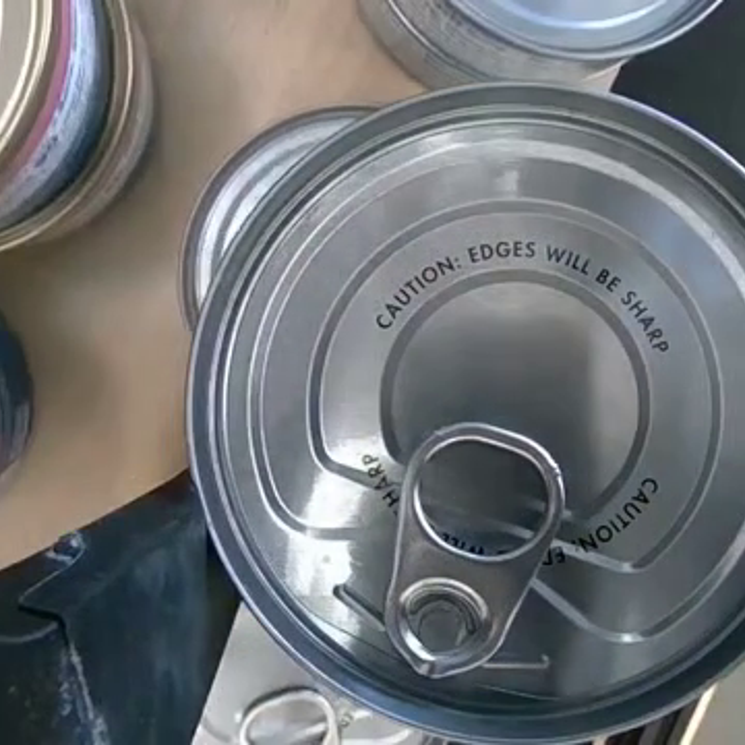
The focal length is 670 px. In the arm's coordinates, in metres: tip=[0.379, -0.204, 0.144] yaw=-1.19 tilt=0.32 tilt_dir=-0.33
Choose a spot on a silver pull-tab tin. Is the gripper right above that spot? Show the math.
Silver pull-tab tin: pixel (458, 590)
Spot straight below the gripper: (516, 487)
Gap right in the picture ≈ -0.016 m
Gap up in the picture ≈ -0.005 m
Picture right, in the arm's axes = (cos(yaw), sin(yaw)) = (cos(-1.19), sin(-1.19)) = (0.372, -0.928)
Picture up, in the arm's axes = (-sin(yaw), cos(yaw)) = (0.928, 0.372)
Move = gap right × picture right + gap up × picture up = -0.016 × (0.372, -0.928) + (-0.005) × (0.928, 0.372) = (-0.011, 0.013) m
Goal = tip + move = (0.379, -0.204) + (-0.011, 0.013) = (0.368, -0.191) m
Length of the move = √((-0.011)² + 0.013²) = 0.017 m
Lined up (within 0.02 m)? 0.017 < 0.02, so yes
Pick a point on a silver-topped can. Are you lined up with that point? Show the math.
Silver-topped can: pixel (462, 42)
Spot straight below the gripper: (516, 487)
Gap right in the picture ≈ 0.003 m
Gap up in the picture ≈ 0.087 m
Picture right, in the arm's axes = (cos(yaw), sin(yaw)) = (cos(-1.19), sin(-1.19)) = (0.372, -0.928)
Picture up, in the arm's axes = (-sin(yaw), cos(yaw)) = (0.928, 0.372)
Move = gap right × picture right + gap up × picture up = 0.003 × (0.372, -0.928) + 0.087 × (0.928, 0.372) = (0.082, 0.030) m
Goal = tip + move = (0.379, -0.204) + (0.082, 0.030) = (0.461, -0.174) m
Length of the move = √(0.082² + 0.030²) = 0.087 m
Lined up (within 0.02 m)? 0.087 ≥ 0.02, so no
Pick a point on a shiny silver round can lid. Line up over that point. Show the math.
Shiny silver round can lid: pixel (518, 344)
Spot straight below the gripper: (516, 487)
Gap right in the picture ≈ -0.006 m
Gap up in the picture ≈ 0.024 m
Picture right, in the arm's axes = (cos(yaw), sin(yaw)) = (cos(-1.19), sin(-1.19)) = (0.372, -0.928)
Picture up, in the arm's axes = (-sin(yaw), cos(yaw)) = (0.928, 0.372)
Move = gap right × picture right + gap up × picture up = -0.006 × (0.372, -0.928) + 0.024 × (0.928, 0.372) = (0.020, 0.014) m
Goal = tip + move = (0.379, -0.204) + (0.020, 0.014) = (0.399, -0.190) m
Length of the move = √(0.020² + 0.014²) = 0.024 m
Lined up before the move (within 0.02 m)? 0.024 ≥ 0.02, so no
